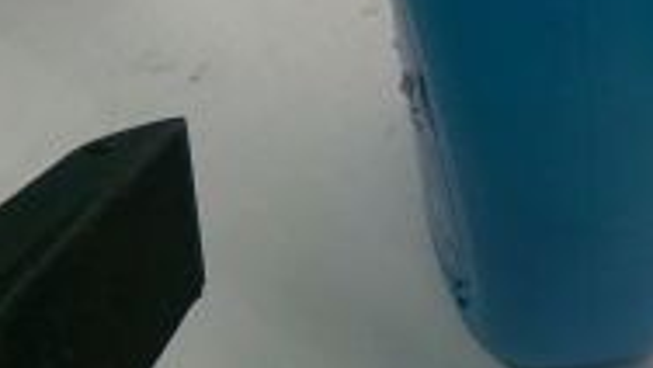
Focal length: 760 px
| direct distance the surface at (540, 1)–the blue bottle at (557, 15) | 0.3 cm. |
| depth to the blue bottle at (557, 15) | 8.1 cm. |
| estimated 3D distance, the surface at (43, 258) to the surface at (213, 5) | 18.9 cm. |
